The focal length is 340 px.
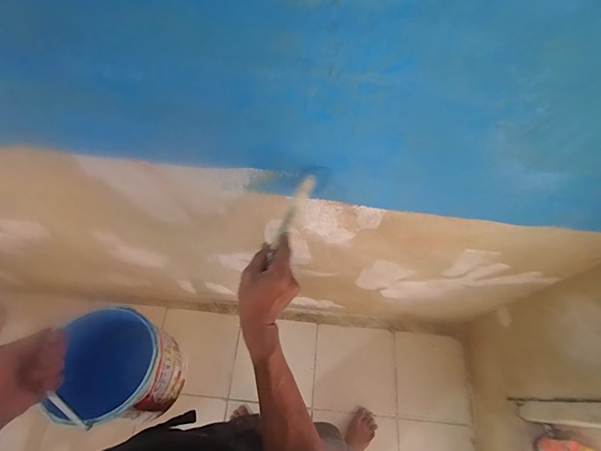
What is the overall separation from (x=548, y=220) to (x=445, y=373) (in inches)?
32.20

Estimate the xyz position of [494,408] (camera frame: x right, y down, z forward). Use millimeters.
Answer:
(599, 568, 1042)

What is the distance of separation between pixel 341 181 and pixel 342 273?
443mm

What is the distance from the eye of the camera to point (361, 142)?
0.473 metres

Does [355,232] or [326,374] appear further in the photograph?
[326,374]

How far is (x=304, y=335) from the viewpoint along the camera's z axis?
125.8 cm

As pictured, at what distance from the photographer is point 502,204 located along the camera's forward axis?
57.7 cm

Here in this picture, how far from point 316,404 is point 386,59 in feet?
3.691

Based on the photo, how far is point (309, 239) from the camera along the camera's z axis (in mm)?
758

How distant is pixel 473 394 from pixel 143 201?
3.842 ft

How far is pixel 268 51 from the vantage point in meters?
0.365

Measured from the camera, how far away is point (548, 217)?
23.53 inches

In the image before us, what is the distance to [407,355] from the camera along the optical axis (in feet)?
4.421

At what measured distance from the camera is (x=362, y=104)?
0.414m

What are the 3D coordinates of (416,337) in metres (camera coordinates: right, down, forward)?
(0.467, 0.455, 1.361)

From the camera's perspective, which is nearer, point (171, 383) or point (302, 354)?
point (171, 383)

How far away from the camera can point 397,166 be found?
0.517 m

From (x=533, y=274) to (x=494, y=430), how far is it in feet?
1.794

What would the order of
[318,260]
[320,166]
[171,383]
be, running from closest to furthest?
[320,166], [171,383], [318,260]

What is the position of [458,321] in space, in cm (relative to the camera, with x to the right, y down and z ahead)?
(57.0, 34.7, 121.8)

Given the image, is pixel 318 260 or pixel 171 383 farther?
pixel 318 260

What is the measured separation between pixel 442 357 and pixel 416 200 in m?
0.907

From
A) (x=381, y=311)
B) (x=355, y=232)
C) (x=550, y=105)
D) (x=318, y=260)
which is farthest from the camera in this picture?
(x=381, y=311)
